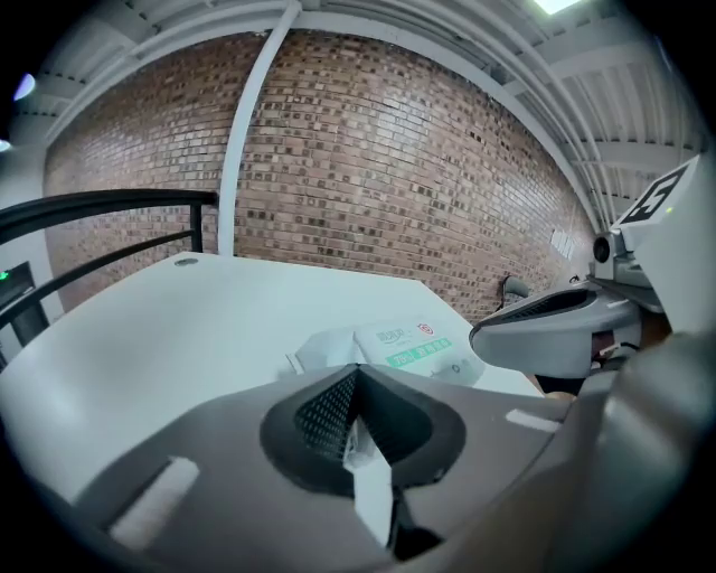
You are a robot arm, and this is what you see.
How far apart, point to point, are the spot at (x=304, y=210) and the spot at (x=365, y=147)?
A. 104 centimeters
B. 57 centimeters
B
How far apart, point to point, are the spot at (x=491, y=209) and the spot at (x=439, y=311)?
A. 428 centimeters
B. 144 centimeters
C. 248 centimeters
B
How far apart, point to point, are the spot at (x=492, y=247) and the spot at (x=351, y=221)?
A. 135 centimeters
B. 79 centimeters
A
